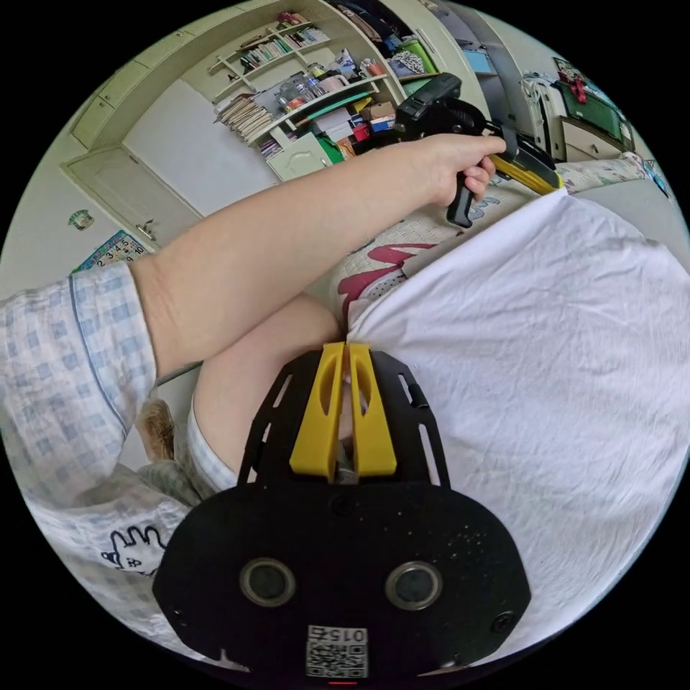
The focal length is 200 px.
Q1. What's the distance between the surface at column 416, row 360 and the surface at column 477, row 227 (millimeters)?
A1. Approximately 205 millimeters.

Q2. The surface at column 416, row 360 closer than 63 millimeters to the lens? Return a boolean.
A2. false

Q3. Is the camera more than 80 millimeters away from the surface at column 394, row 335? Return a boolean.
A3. true

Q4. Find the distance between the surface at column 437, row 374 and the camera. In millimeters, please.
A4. 136 millimeters, roughly.

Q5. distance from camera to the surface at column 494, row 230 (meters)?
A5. I'd estimate 0.152 meters.

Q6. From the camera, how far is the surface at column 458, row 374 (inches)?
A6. 5.1 inches.

